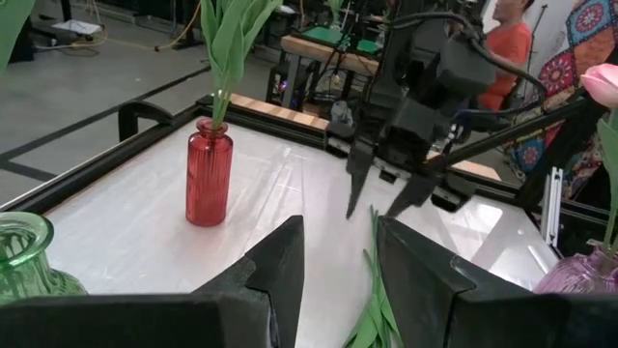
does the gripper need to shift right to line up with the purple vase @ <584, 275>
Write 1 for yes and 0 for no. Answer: 1
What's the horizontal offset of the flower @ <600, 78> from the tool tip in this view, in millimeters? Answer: Right: 282 millimeters
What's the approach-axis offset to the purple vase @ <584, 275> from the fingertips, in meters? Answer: About 0.184 meters
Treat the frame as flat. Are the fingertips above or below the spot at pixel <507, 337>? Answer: Above
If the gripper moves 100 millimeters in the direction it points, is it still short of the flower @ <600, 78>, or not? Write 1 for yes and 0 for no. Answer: 1
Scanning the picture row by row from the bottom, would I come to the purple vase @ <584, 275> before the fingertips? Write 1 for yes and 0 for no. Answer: 1
